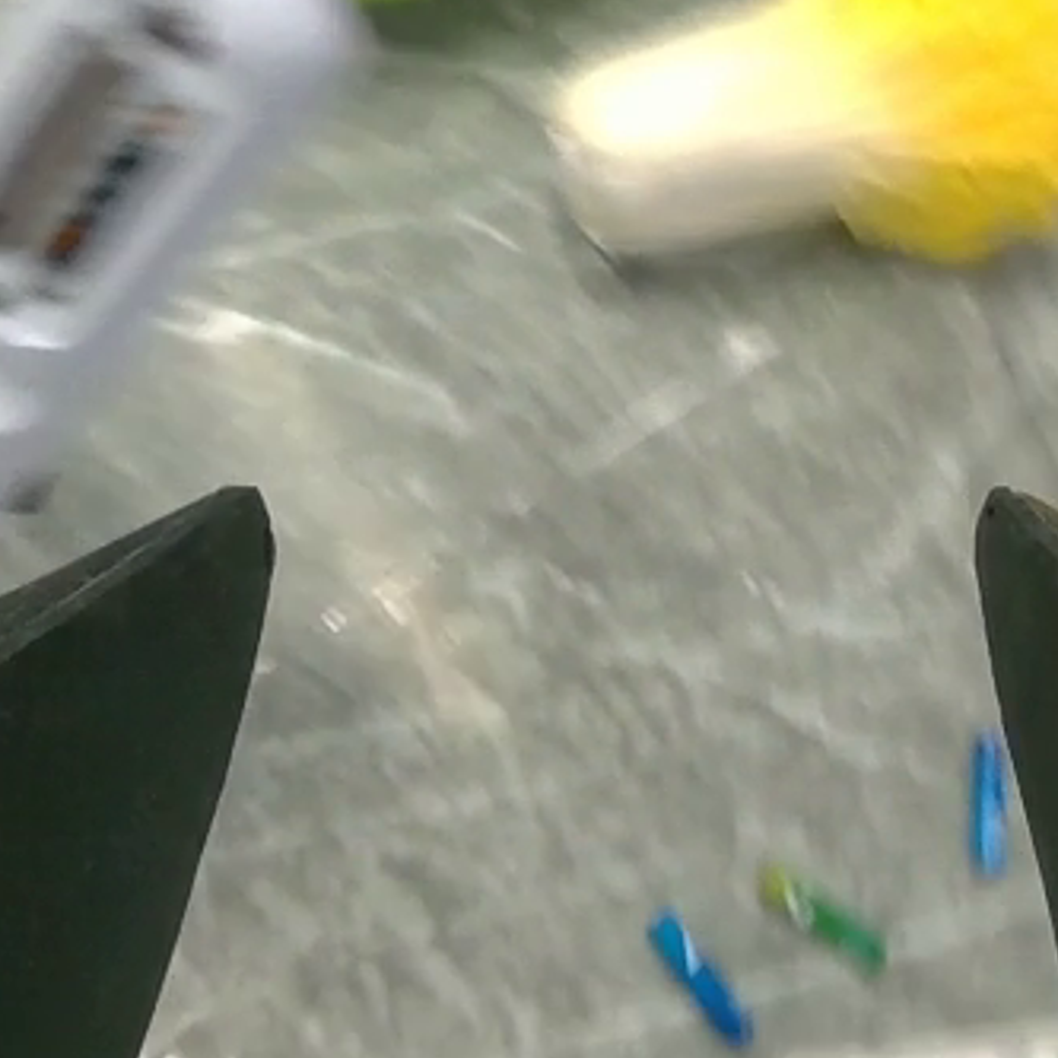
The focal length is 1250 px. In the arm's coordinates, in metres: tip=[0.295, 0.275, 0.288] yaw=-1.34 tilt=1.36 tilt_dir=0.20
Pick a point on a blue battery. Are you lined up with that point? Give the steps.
Blue battery: at (671, 942)
Where the gripper would land if lowered straight down: (514, 825)
Offset right in the image ≈ 0.050 m
Offset up in the image ≈ -0.033 m
Image right, in the arm's axes = (cos(yaw), sin(yaw)) = (cos(-1.34), sin(-1.34)) = (0.229, -0.973)
Image up, in the arm's axes = (-sin(yaw), cos(yaw)) = (0.973, 0.229)
Move = offset right × image right + offset up × image up = 0.050 × (0.229, -0.973) + (-0.033) × (0.973, 0.229) = (-0.021, -0.056) m
Goal = tip + move = (0.295, 0.275) + (-0.021, -0.056) = (0.274, 0.219) m
Length of the move = √((-0.021)² + (-0.056)²) = 0.060 m
Lined up (within 0.02 m)? 0.060 ≥ 0.02, so no
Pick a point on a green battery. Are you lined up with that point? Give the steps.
Green battery: at (783, 894)
Where the gripper would land if lowered straight down: (514, 825)
Offset right in the image ≈ 0.085 m
Offset up in the image ≈ -0.019 m
Image right, in the arm's axes = (cos(yaw), sin(yaw)) = (cos(-1.34), sin(-1.34)) = (0.229, -0.973)
Image up, in the arm's axes = (-sin(yaw), cos(yaw)) = (0.973, 0.229)
Move = offset right × image right + offset up × image up = 0.085 × (0.229, -0.973) + (-0.019) × (0.973, 0.229) = (0.001, -0.087) m
Goal = tip + move = (0.295, 0.275) + (0.001, -0.087) = (0.296, 0.188) m
Length of the move = √(0.001² + (-0.087)²) = 0.087 m
Lined up (within 0.02 m)? 0.087 ≥ 0.02, so no
